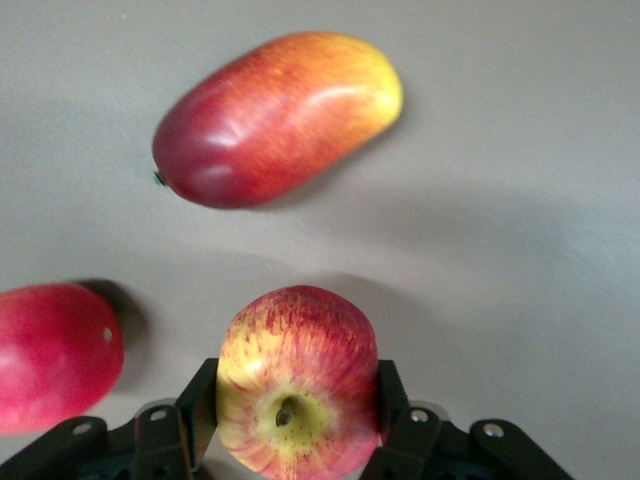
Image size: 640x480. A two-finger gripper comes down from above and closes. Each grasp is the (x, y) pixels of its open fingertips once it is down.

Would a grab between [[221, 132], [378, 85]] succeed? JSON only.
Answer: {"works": false, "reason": "too_narrow"}

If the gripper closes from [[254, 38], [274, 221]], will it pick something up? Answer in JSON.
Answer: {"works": true}

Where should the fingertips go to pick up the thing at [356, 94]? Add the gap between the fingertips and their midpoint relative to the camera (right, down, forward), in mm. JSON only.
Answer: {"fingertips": [[229, 50], [320, 200]], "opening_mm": 86, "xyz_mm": [-24, -58, 192]}

